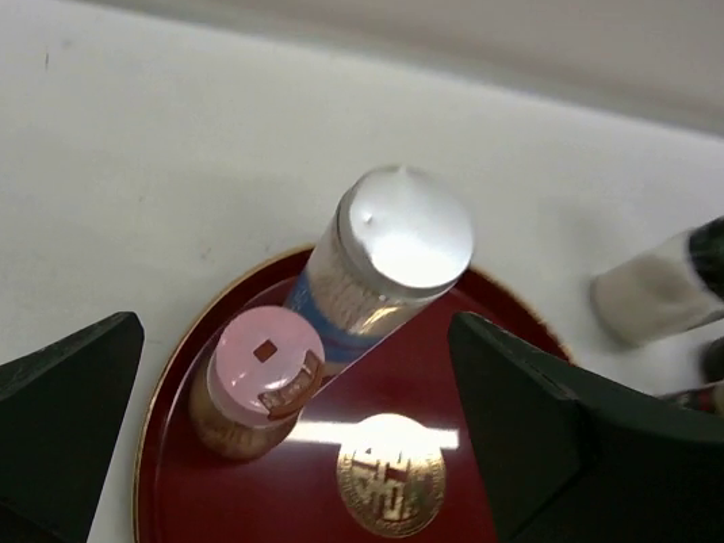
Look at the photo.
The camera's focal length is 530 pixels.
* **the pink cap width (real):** 4.4 cm.
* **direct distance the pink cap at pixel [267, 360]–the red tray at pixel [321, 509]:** 13.4 cm.
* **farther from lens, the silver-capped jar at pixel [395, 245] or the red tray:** The red tray.
